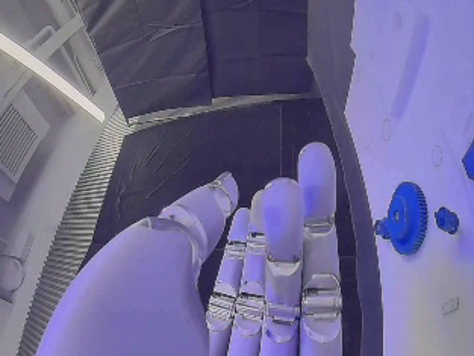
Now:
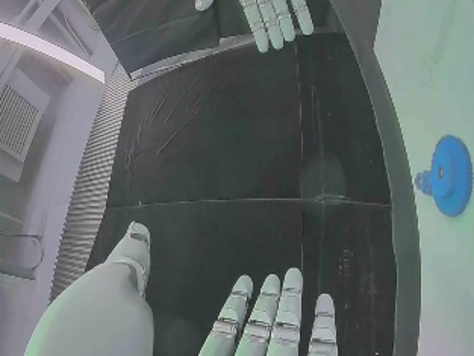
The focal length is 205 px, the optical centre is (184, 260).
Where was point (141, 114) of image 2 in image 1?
[134, 158]
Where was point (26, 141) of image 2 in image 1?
[22, 163]
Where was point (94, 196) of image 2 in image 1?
[81, 229]
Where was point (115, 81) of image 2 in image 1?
[113, 123]
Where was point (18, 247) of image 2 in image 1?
[0, 266]
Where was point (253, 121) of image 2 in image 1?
[237, 177]
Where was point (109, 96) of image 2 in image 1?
[107, 136]
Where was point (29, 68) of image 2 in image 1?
[34, 94]
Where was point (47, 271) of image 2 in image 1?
[26, 296]
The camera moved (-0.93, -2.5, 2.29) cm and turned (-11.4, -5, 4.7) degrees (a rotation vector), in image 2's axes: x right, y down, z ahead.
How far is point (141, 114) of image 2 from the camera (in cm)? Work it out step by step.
In image 1: (134, 158)
Lens distortion: too large to triangulate
Estimated depth: about 109.7 cm
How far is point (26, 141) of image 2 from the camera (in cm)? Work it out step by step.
In image 1: (22, 163)
Lens distortion: too large to triangulate
Estimated depth: about 135.3 cm
